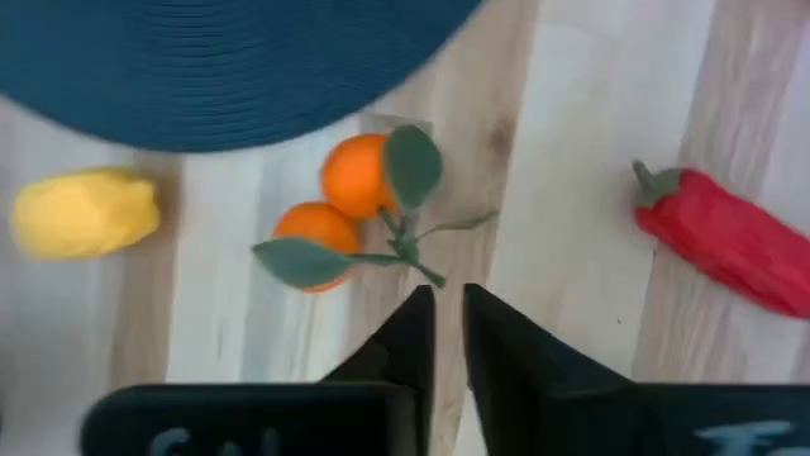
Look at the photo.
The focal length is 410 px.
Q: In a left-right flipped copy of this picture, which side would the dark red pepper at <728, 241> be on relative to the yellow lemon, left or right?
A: left
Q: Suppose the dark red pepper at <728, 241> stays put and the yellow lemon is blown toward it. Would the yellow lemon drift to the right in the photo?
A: yes
